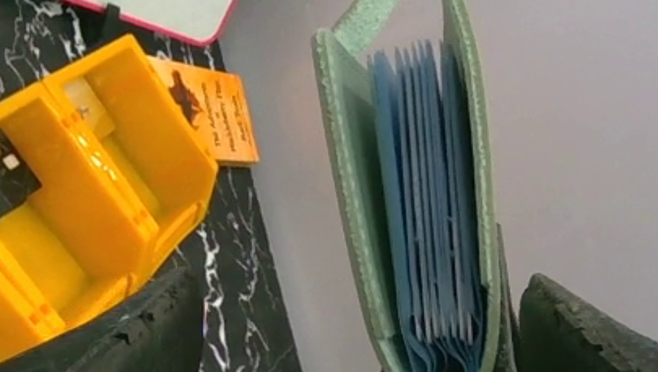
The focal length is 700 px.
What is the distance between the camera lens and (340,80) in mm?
130

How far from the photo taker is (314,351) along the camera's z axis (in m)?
0.806

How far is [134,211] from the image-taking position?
1.808 ft

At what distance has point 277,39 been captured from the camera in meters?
0.863

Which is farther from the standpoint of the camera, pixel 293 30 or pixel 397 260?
pixel 293 30

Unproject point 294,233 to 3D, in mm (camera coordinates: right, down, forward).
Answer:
(-39, 56, 833)

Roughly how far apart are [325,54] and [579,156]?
1.939 feet

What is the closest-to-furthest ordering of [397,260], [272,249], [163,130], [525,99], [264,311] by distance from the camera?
[397,260], [163,130], [525,99], [264,311], [272,249]

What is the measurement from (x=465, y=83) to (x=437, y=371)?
0.169ft

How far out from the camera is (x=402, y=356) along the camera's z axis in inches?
4.96

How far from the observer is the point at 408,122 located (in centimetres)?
12.6

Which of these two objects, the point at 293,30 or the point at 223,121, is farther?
the point at 293,30

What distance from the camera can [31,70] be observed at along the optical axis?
2.025 feet

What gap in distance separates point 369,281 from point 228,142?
2.227ft

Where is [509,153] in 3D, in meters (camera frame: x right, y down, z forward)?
(0.184, -0.033, 0.707)

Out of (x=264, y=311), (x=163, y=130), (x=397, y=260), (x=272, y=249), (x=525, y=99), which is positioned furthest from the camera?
(x=272, y=249)

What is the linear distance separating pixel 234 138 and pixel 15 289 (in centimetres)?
38.9

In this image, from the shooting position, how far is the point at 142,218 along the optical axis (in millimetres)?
555

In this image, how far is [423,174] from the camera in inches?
4.91

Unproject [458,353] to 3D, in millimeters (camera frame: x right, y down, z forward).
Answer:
(23, 30, 122)

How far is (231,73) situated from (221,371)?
13.54 inches

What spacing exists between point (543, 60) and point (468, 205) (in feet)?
2.009
